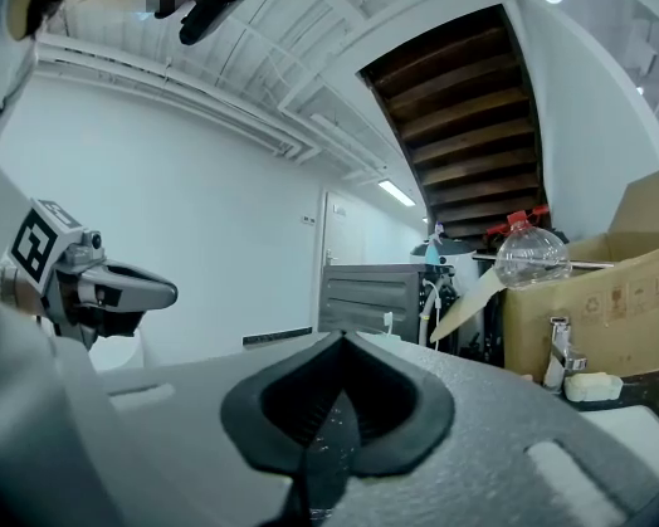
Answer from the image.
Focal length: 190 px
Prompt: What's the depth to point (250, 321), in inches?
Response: 74.6 in

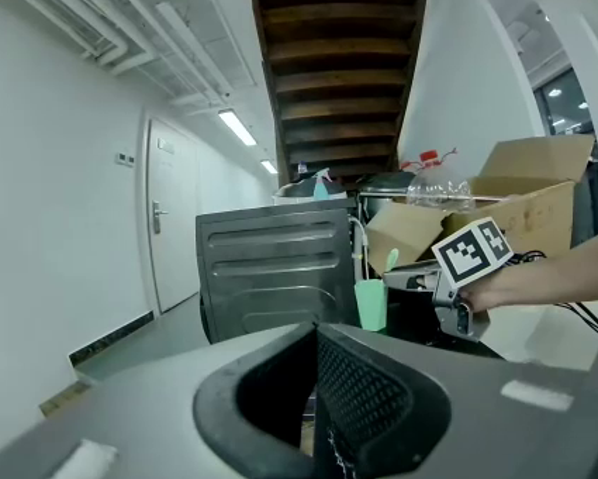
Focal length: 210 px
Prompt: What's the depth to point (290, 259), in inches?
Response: 25.3 in

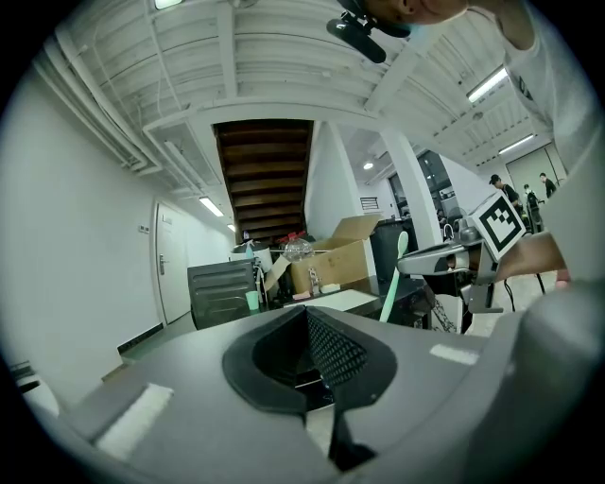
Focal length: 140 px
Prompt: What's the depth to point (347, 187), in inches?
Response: 54.3 in

